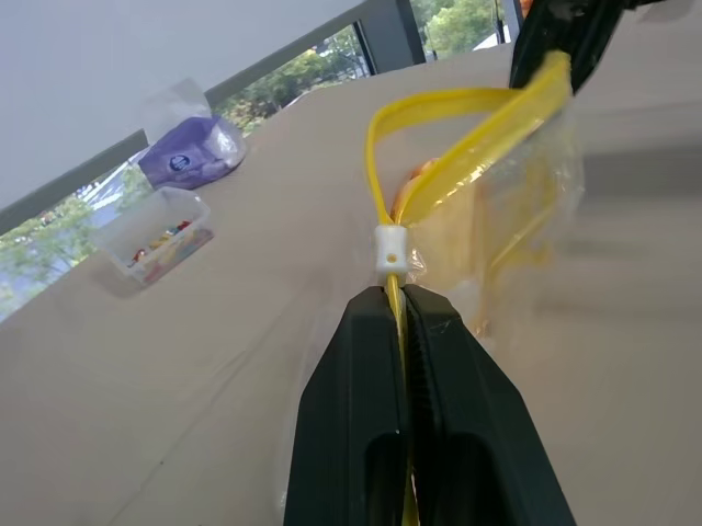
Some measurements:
> Checking: how far is the surface at (584,54) from my camera right now?
0.158 meters.
> Checking: how far is the surface at (453,338) from my camera right now?
0.073 meters.
> Checking: how far is the surface at (519,77) from my camera right now?
0.167 meters.
> Checking: how far is the surface at (484,132) from my camera right now?
0.119 meters.
